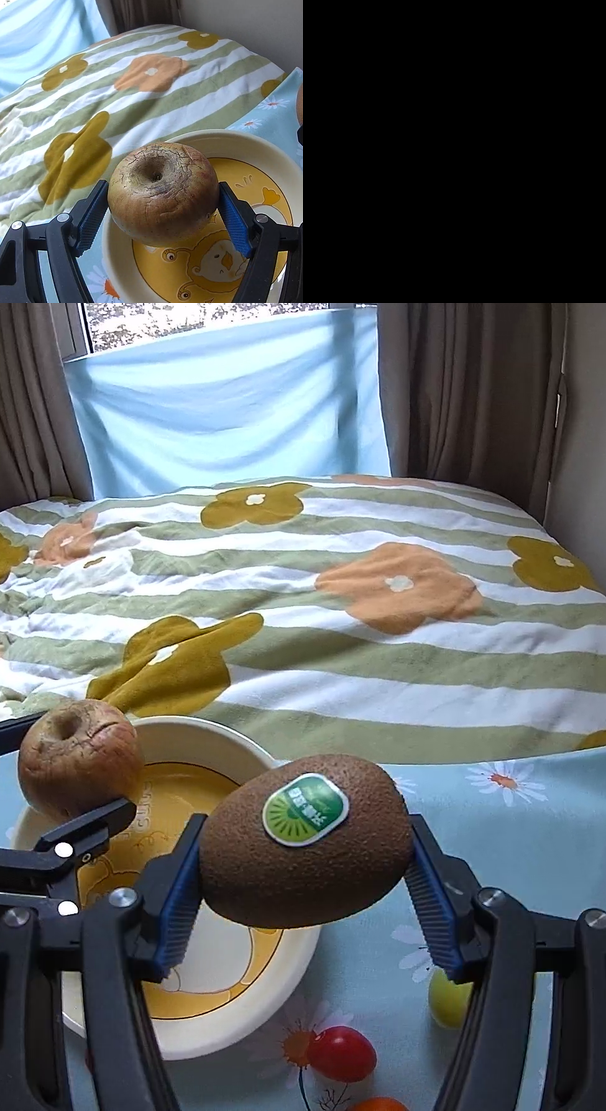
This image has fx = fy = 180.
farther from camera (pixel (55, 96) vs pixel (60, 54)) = pixel (60, 54)
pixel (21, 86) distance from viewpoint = 0.73m
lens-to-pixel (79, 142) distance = 0.45m
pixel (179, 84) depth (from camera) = 0.55m
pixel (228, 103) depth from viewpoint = 0.46m
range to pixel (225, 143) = 0.17m
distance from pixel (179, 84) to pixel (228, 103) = 0.18m
